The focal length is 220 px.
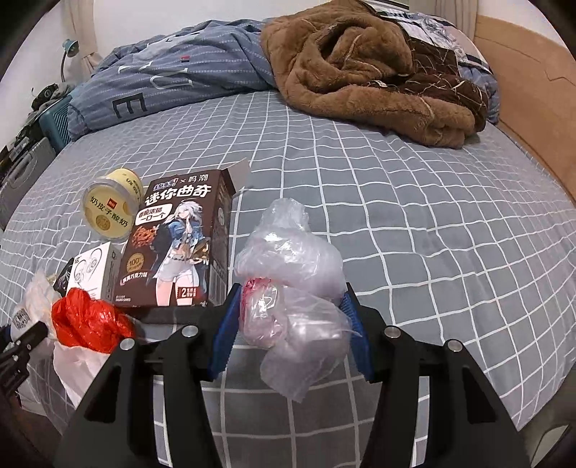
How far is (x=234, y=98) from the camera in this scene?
22.58 inches

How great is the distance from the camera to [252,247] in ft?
0.368

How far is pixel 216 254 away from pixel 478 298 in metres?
0.269

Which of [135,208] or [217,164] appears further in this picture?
[217,164]

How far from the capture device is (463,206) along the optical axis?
251 millimetres

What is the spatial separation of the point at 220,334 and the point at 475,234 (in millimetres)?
308

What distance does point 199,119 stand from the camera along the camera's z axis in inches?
19.01

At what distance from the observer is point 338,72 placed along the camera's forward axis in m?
0.415

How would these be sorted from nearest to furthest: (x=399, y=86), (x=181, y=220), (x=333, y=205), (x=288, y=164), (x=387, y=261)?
(x=181, y=220)
(x=387, y=261)
(x=333, y=205)
(x=288, y=164)
(x=399, y=86)

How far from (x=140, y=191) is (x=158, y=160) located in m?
0.154

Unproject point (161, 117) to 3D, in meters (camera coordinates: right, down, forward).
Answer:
(-0.417, -0.368, 0.537)

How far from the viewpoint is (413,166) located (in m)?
0.311

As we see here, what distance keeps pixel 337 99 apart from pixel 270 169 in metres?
0.263

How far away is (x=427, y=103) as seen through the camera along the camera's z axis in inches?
12.64

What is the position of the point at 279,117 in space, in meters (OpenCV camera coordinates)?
(-0.032, -0.271, 0.463)

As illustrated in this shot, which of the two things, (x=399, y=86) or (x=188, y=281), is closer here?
(x=188, y=281)

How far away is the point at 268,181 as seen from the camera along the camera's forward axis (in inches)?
11.19
